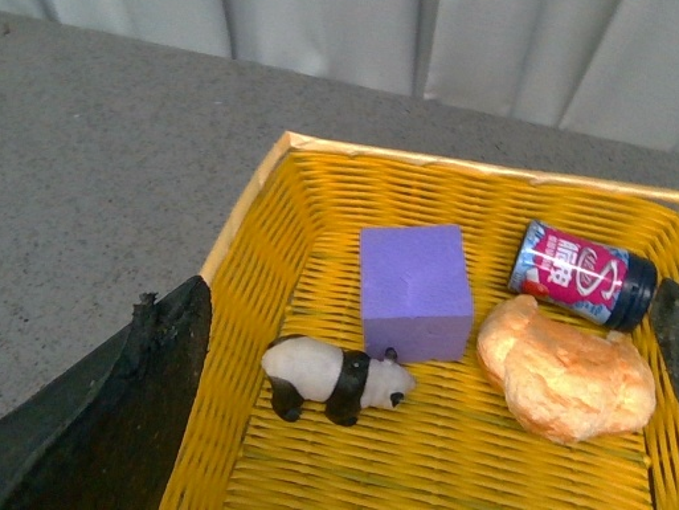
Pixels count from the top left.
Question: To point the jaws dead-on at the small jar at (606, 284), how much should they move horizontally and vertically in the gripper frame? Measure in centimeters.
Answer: Move 12.1 cm to the right and 12.5 cm down.

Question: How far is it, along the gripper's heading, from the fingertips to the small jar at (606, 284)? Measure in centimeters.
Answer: 15.7 cm or so.

